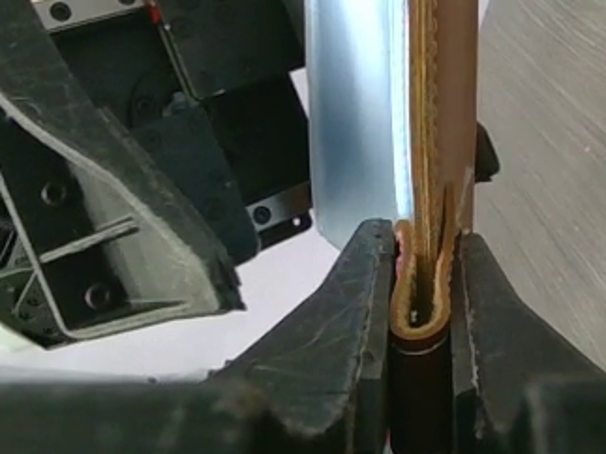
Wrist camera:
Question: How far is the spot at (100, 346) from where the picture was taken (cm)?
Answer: 89.2 cm

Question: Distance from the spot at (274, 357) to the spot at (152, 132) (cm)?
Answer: 16.8 cm

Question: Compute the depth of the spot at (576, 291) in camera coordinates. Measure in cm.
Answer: 41.4 cm

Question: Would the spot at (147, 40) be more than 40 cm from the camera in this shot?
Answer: no

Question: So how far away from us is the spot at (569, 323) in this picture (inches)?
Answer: 16.3 in

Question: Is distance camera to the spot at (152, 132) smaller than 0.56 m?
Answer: yes

